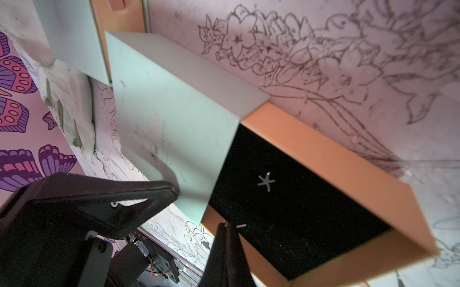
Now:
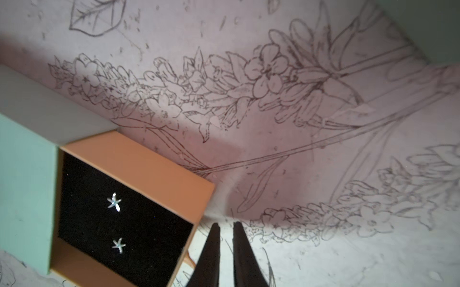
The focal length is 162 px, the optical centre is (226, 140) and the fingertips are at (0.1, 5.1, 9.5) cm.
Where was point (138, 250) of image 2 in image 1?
[280, 231]
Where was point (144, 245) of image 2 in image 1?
[289, 230]
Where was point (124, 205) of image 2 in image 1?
[277, 187]
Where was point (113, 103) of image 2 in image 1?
[267, 67]
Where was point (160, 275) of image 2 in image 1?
[299, 262]
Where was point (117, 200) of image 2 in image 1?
[270, 180]
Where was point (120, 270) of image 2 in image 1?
[250, 239]
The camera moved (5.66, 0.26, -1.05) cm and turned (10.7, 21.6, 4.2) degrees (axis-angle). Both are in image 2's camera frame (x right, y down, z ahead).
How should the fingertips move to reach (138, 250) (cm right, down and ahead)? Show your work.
In image 1: (280, 231)
Lens distortion: small
Without the rotation = (280, 231) rotated by (-10.7, -21.6, -4.2) degrees = (228, 266)
Disparity in x = 228 − 138 = 90 px
Pixels from centre = 228 − 226 = 2 px
Depth = (focal length × move right − pixels from centre × move ahead) / disparity = (162 × 5.66 − 2 × (-1.05)) / 90 = (916.92 − (-2.1)) / 90 = 919.02 / 90 = 10.2 cm
Right of the camera ≈ -5.5 cm
Down from the camera ≈ 6.5 cm
From the fingertips = (right, down, depth) − fingertips = (-5.5, 6.5, 10.2) − (0.1, 5.1, 9.5) = (-5.6, 1.4, 0.7) cm
Would the fingertips close on that exact spot? no
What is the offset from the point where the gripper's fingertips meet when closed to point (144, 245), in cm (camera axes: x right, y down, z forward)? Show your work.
In image 1: (289, 230)
Lens distortion: small
Without the rotation = (289, 230) rotated by (-10.7, -21.6, -4.2) degrees = (236, 262)
Disparity in x = 236 − 144 = 92 px
Pixels from centre = 236 − 226 = 10 px
Depth = (focal length × move right − pixels from centre × move ahead) / disparity = (162 × 5.66 − 10 × (-1.05)) / 92 = (916.92 − (-10.5)) / 92 = 927.42 / 92 = 10.1 cm
Right of the camera ≈ -5.1 cm
Down from the camera ≈ 6.1 cm
From the fingertips = (right, down, depth) − fingertips = (-5.1, 6.1, 10.1) − (0.1, 5.1, 9.5) = (-5.2, 1.0, 0.6) cm
Would the fingertips close on that exact spot? no
